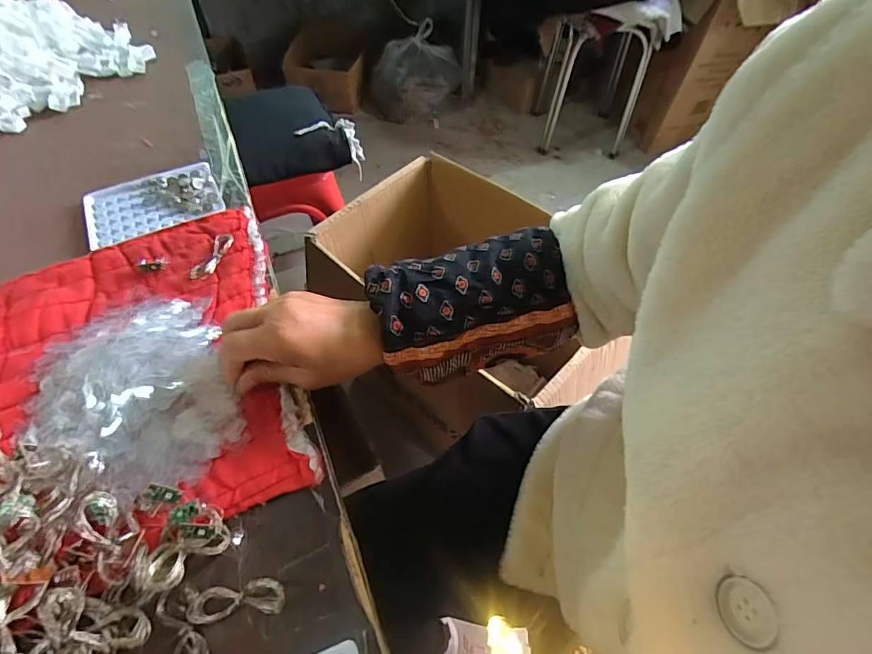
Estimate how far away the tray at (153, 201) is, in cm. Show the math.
Edge pixels: (85, 224), (217, 184)
Real size ≈ 14.9 cm
Size in pixels = √((217 - 85)² + (224 - 184)²) = 138 px
Focal length ≈ 440 px
Distance = focal length × real size / size in pixels = 440 × 14.9 / 138 = 47.5 cm
